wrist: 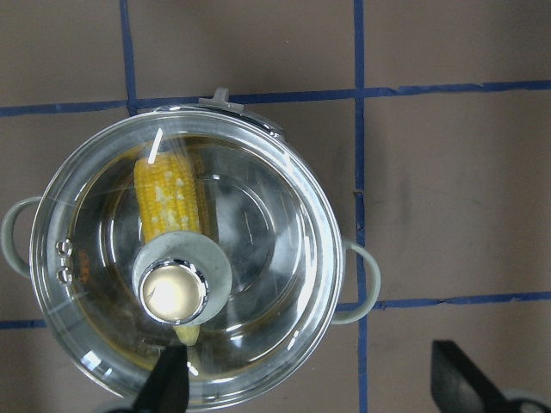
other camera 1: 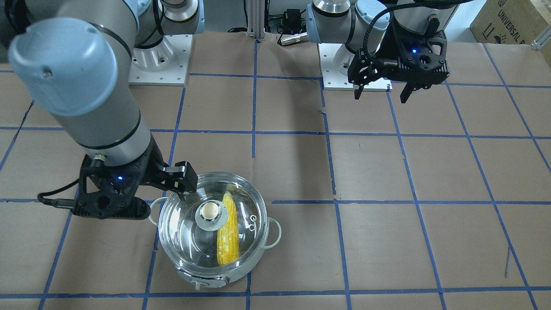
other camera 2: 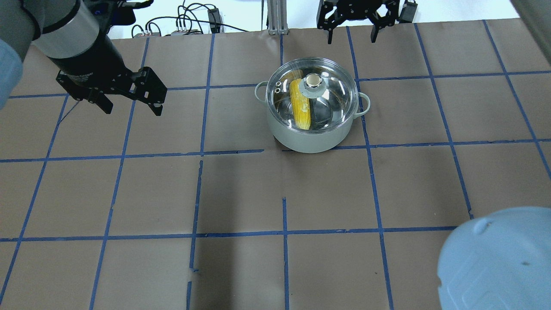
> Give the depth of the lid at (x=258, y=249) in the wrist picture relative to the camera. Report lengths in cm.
40.2
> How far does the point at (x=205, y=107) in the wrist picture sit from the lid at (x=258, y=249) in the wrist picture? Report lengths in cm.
15.8
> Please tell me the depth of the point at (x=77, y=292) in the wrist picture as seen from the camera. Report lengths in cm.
33.0
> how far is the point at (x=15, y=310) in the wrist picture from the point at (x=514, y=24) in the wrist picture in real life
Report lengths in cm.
62.8
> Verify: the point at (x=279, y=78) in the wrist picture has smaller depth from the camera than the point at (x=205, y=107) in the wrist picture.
nope
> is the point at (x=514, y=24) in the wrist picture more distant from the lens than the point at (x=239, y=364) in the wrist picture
yep
